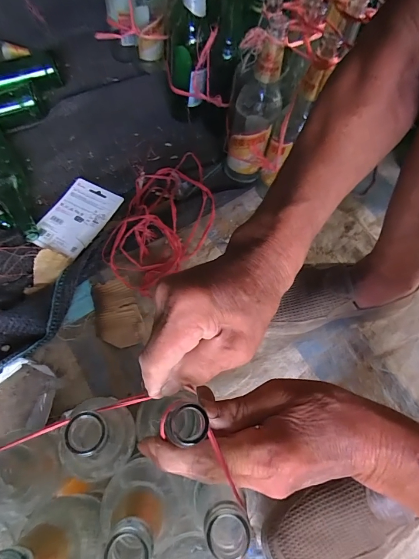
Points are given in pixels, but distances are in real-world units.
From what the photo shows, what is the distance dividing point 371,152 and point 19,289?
1.710 feet

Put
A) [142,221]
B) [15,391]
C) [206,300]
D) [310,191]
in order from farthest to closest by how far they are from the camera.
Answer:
[142,221] → [15,391] → [310,191] → [206,300]

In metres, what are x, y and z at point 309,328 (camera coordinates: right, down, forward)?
(0.150, 0.074, 0.498)

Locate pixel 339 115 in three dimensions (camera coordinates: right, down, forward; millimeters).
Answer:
(107, -136, 273)

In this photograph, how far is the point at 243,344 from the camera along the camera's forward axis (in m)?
0.228

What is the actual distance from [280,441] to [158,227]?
41.8 cm

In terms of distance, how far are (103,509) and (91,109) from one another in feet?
2.380

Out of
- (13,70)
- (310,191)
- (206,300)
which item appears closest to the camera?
(206,300)

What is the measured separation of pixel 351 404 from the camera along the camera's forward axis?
0.238 meters

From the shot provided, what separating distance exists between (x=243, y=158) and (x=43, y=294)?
1.319 ft

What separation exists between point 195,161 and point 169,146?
83mm

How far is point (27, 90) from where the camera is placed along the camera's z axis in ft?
2.138

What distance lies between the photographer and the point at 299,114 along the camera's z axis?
0.475 meters

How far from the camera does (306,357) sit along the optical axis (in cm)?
49.6

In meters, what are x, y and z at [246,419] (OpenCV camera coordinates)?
(0.026, 0.099, 0.234)

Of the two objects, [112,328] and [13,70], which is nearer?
[112,328]

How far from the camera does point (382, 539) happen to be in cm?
36.9

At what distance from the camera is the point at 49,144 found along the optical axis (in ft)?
2.175

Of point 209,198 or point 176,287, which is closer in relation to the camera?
point 176,287

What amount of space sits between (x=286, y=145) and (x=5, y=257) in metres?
0.497

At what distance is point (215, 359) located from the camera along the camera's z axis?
0.228 meters

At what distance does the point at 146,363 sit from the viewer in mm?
219

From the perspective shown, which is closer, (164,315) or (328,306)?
(164,315)
